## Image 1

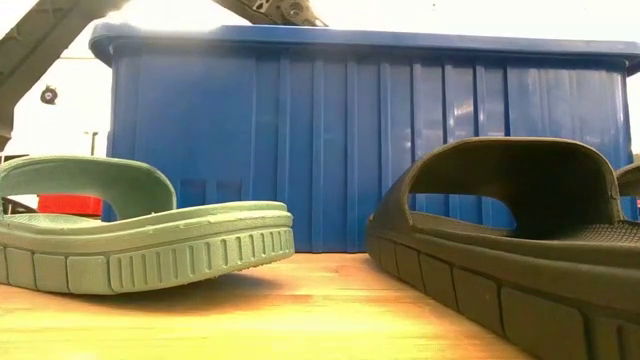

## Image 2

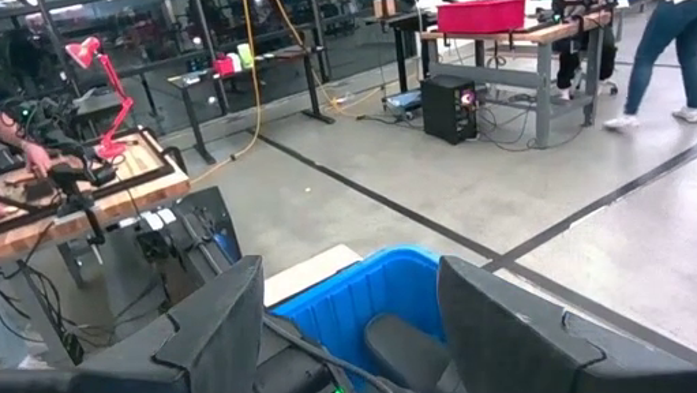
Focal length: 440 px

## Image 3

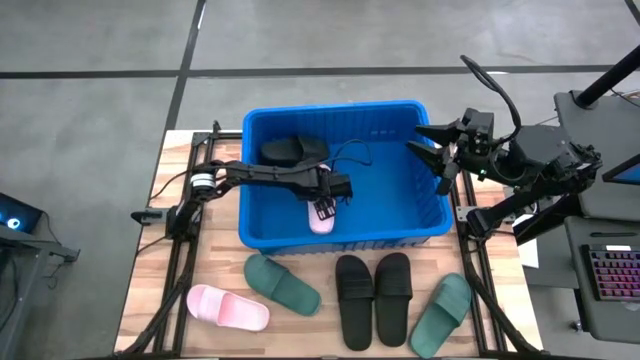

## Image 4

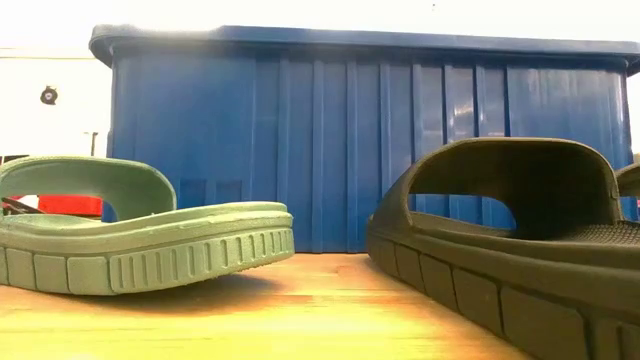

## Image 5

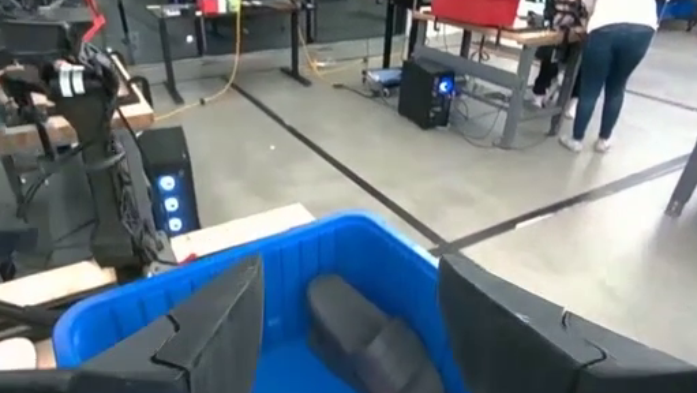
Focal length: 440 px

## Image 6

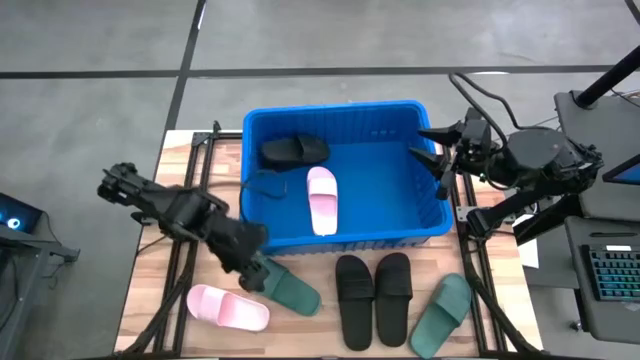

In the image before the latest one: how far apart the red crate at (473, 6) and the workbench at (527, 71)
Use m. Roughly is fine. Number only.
0.6
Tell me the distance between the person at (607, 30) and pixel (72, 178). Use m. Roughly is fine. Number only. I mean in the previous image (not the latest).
3.6
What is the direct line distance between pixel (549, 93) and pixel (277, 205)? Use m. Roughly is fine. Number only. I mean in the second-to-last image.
2.5
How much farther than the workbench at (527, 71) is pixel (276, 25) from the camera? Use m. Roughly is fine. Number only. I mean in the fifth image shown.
2.0
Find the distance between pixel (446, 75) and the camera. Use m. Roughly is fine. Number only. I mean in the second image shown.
3.8
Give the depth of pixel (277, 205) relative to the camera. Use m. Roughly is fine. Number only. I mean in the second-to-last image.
2.7
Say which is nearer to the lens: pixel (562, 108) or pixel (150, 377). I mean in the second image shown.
pixel (150, 377)
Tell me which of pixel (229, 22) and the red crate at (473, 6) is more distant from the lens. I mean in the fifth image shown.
pixel (229, 22)
